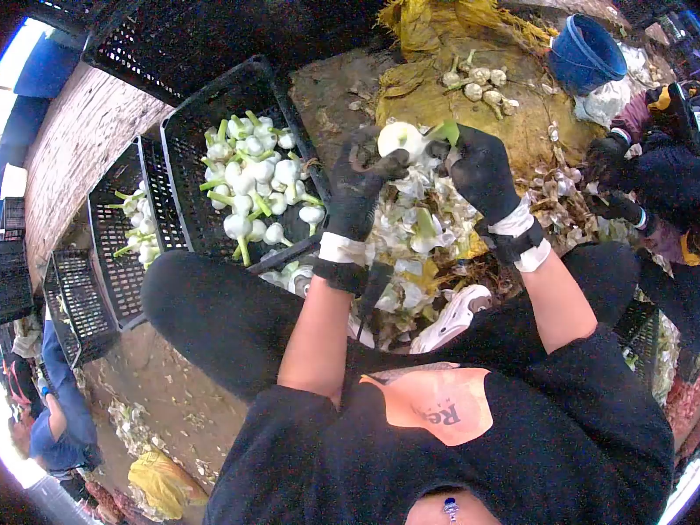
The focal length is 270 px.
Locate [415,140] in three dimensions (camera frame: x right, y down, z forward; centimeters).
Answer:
(7.6, -14.3, 28.7)

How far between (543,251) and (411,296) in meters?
0.392

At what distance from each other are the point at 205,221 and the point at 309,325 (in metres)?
0.436

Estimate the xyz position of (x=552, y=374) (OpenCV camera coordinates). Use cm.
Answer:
(23.1, 13.1, 22.4)

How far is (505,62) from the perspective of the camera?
0.595 meters

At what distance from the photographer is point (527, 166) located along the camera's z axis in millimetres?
634

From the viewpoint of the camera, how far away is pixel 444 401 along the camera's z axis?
9.21 inches

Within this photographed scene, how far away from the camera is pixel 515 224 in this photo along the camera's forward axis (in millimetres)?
250

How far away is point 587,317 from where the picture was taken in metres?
0.230

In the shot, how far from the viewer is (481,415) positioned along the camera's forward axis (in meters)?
0.197

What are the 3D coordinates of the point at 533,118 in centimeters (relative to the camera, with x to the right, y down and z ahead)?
(57.0, -44.7, 60.2)

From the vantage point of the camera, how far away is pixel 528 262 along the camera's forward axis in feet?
0.841

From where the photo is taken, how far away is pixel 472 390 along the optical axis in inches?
8.92

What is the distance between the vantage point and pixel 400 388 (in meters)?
0.265
